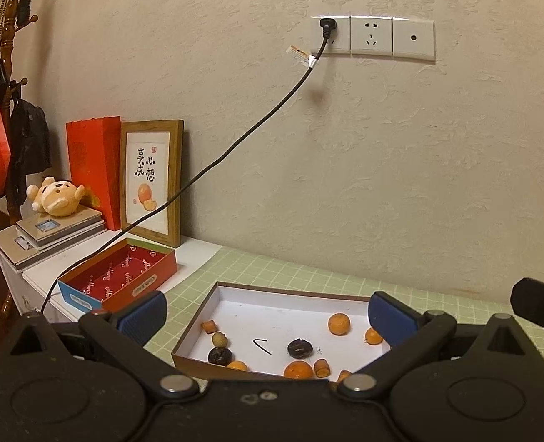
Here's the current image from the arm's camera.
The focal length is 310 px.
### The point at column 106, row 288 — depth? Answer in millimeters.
630 mm.

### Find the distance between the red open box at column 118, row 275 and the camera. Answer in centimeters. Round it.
68 cm.

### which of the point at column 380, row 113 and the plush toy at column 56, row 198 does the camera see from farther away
The plush toy at column 56, row 198.

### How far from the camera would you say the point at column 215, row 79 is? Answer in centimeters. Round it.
70 cm.

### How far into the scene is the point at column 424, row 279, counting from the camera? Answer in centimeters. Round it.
65 cm.

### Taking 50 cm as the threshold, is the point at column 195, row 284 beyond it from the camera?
Yep.

